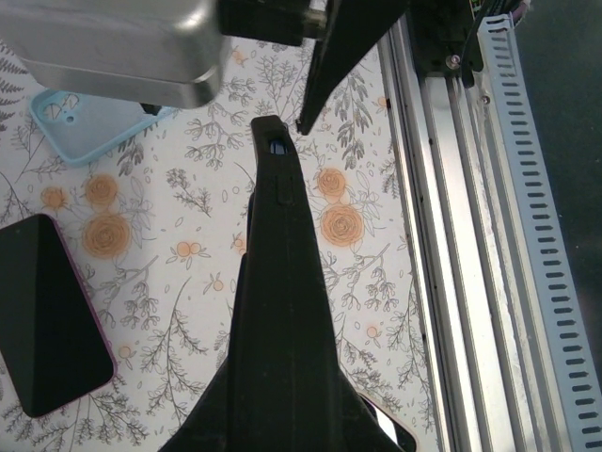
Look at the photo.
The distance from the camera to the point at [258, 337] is 6.7 cm.
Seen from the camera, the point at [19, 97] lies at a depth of 34.3 cm.
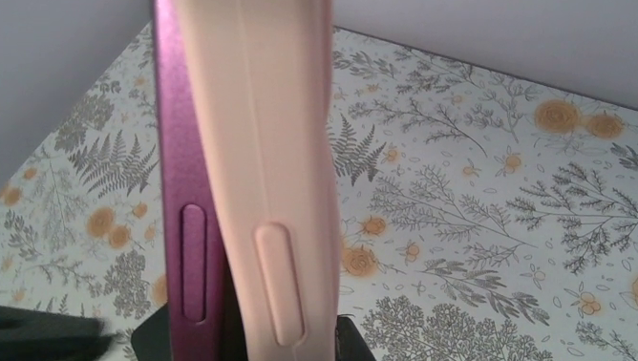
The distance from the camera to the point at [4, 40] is 56.2 cm.
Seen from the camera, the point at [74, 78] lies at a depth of 66.2 cm.
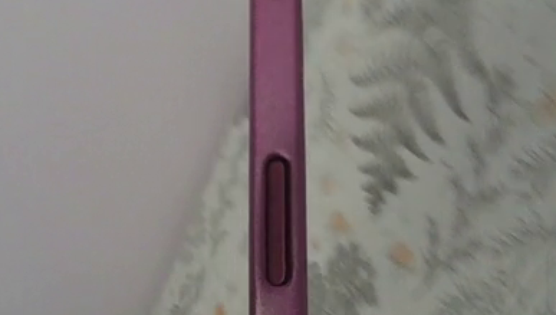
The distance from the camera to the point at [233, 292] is 47.8 cm.
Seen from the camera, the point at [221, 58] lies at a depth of 49.3 cm.
